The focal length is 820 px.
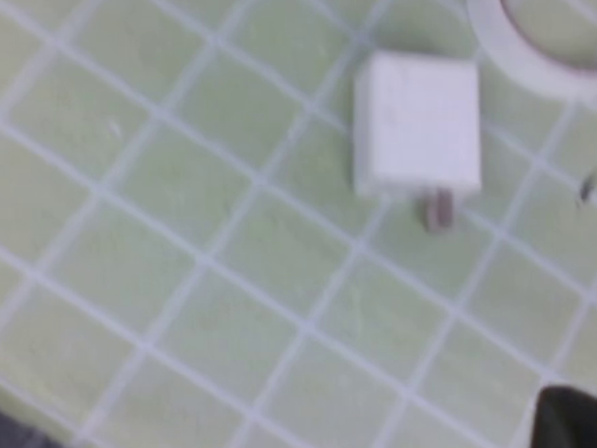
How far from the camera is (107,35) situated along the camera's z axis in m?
0.34

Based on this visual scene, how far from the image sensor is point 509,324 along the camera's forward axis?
368 millimetres

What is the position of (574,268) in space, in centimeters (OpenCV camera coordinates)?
(12.6, 2.1, 38.4)

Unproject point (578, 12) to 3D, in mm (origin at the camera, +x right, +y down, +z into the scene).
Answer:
(139, -105, 419)

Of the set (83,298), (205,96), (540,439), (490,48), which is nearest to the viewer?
(540,439)

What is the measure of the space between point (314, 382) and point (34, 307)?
11.6 cm

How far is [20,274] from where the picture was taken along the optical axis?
31.5 centimetres

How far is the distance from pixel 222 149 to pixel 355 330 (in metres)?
0.10

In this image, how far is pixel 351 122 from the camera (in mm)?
367

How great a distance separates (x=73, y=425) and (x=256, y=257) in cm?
9.8

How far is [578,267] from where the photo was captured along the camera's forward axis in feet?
1.26

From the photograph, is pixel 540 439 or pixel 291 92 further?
pixel 291 92

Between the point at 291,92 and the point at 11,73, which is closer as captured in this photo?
the point at 11,73

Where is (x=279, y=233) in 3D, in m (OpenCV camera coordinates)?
(-0.008, 0.004, 0.347)

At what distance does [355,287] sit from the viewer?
1.152ft

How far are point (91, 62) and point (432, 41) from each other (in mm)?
158

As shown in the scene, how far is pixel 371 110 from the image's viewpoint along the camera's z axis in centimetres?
34.0

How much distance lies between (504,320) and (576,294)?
0.129 ft

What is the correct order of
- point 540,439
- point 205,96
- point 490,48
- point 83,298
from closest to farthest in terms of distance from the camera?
point 540,439
point 83,298
point 205,96
point 490,48

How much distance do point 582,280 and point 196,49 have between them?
0.668 ft

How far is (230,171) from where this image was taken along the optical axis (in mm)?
347

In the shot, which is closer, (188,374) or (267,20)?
(188,374)

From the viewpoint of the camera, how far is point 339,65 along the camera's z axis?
1.221ft
